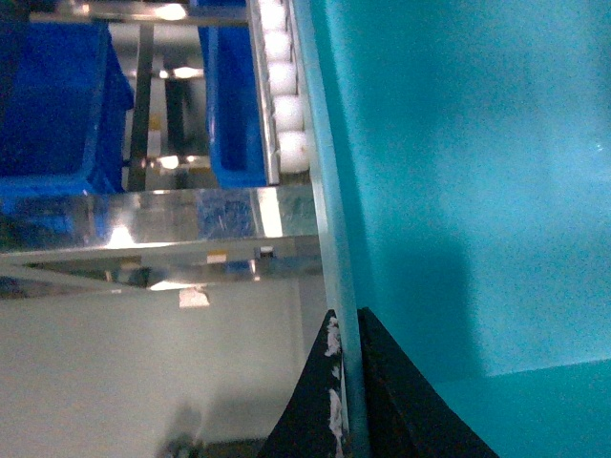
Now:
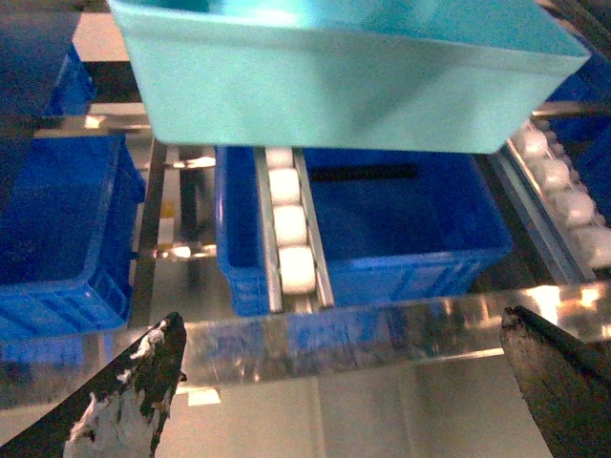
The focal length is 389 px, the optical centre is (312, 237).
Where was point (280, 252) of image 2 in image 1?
[278, 137]
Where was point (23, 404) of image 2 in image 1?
[66, 243]
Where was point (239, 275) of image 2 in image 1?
[229, 177]
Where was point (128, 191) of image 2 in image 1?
[118, 94]
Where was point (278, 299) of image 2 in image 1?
[276, 174]
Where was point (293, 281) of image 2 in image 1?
[288, 163]
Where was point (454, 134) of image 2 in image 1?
hidden
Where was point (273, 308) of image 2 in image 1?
[271, 181]
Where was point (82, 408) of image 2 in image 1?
on the gripper
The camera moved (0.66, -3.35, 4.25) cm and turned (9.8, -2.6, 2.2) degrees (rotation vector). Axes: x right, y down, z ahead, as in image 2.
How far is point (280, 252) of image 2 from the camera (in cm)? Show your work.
Match in image 1: (278, 137)
Lens distortion: small
Corrected for the turn = (278, 137) rotated by (-9.8, 2.6, -2.2) degrees = (294, 207)
Shift in y = 207 - 252 = -45 px
Pixels from centre = 207 - 237 = -30 px
Depth = (focal length * move down - pixels from centre * move ahead) / shift = (389 * (-3.35) - (-30) * 4.25) / (-45) = (-1303.15 - (-127.5)) / (-45) = -1175.65 / (-45) = 26.1 cm
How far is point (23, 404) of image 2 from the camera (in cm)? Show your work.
Match in image 1: (66, 243)
Lens distortion: small
Corrected for the turn = (66, 243) rotated by (-9.8, 2.6, -2.2) degrees = (87, 318)
Shift in y = 318 - 404 = -86 px
Pixels from centre = 318 - 237 = 81 px
Depth = (focal length * move down - pixels from centre * move ahead) / shift = (389 * (-3.35) - 81 * 4.25) / (-86) = (-1303.15 - 344.25) / (-86) = -1647.4 / (-86) = 19.2 cm
